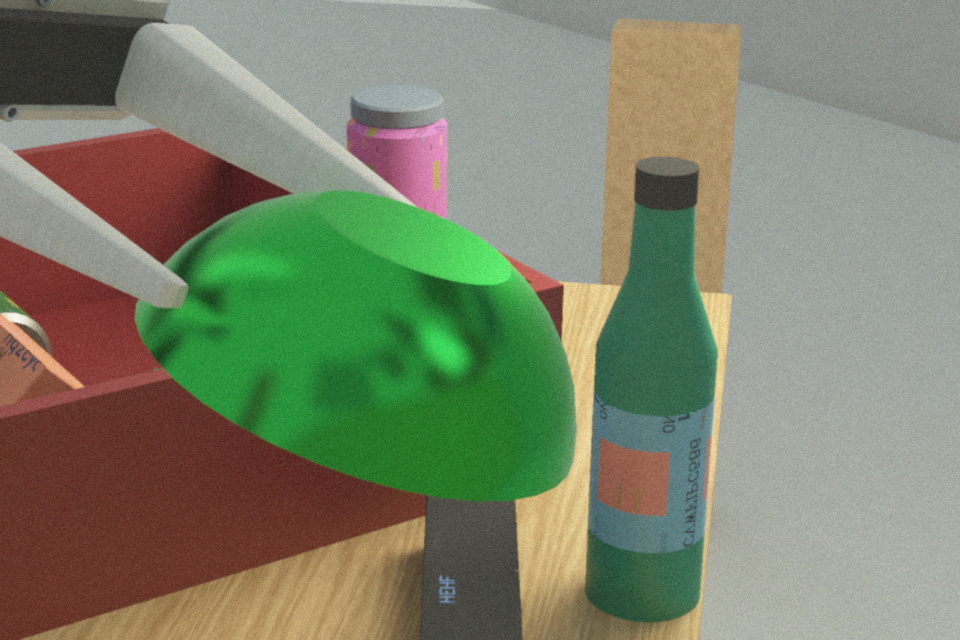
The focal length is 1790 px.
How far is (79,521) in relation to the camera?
87.5cm

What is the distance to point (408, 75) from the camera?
4744 mm

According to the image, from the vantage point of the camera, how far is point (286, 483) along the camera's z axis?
0.939m

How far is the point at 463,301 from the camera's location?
302mm

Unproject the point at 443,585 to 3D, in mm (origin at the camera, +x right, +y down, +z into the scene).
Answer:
(-17, 127, 856)

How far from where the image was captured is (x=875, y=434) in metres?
2.779

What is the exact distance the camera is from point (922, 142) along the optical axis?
13.943 feet

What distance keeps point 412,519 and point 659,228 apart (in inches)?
9.92

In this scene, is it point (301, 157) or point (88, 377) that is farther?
point (88, 377)

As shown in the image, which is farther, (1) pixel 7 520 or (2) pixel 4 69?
(1) pixel 7 520

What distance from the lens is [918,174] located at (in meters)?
4.017

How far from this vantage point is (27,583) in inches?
34.25

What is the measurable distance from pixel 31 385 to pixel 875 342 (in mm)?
2392

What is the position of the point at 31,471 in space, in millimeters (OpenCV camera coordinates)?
(-213, 72, 851)

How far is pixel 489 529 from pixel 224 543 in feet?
0.458

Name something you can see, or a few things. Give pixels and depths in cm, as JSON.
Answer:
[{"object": "bowl", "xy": [372, 346], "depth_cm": 29.0}]

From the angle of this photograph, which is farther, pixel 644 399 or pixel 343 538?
pixel 343 538

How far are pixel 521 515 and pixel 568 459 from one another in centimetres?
69.0
